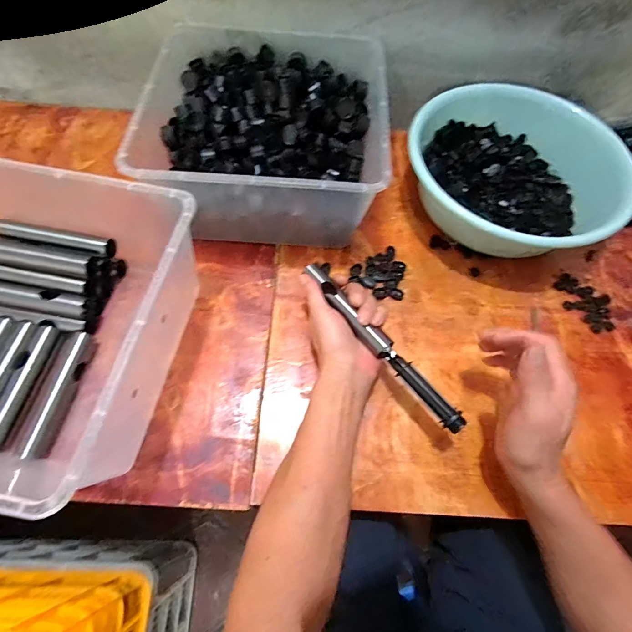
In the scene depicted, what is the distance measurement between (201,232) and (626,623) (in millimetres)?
597

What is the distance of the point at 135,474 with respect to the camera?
0.372 meters

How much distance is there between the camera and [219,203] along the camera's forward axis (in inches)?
17.17

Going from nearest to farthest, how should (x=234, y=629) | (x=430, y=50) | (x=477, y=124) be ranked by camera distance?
(x=234, y=629)
(x=430, y=50)
(x=477, y=124)

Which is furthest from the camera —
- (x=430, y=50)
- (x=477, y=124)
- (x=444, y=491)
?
(x=477, y=124)

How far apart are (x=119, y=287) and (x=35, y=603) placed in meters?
0.450

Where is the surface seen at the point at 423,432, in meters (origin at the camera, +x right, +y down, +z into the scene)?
(0.125, 0.136, 0.407)

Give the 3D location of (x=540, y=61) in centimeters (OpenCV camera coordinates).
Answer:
(33.5, -37.9, 51.8)

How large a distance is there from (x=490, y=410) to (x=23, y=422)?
531 mm

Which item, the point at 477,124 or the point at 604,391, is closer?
the point at 604,391

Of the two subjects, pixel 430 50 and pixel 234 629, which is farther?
pixel 430 50

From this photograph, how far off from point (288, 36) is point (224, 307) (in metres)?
0.403

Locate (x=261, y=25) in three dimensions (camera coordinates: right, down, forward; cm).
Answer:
(-7.7, -41.1, 49.3)

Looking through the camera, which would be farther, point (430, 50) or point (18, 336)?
point (430, 50)

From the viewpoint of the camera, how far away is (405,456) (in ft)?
1.292

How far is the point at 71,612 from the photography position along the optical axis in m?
0.444

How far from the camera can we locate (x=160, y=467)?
1.247 feet

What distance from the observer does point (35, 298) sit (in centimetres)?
40.1

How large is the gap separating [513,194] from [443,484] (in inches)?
17.38

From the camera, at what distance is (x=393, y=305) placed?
47.4 cm

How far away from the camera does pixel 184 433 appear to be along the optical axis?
15.45 inches

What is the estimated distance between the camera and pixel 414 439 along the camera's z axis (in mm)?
403

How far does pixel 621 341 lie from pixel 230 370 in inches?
20.32
